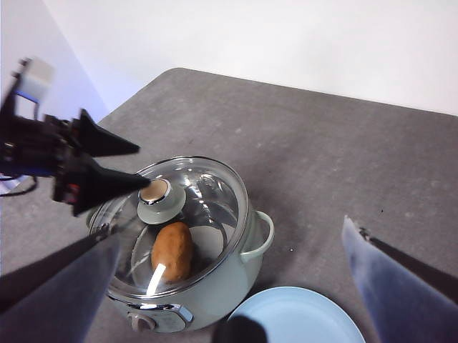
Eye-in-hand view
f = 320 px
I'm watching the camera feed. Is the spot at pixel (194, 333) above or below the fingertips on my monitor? below
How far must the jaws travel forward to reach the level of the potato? 28.3cm
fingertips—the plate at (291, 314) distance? 38.5cm
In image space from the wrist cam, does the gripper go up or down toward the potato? down
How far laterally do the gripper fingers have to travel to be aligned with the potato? left by 8.9cm
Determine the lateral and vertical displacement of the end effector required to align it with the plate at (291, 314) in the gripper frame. right by 8.2cm, down by 28.8cm
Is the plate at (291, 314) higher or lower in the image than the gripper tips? lower
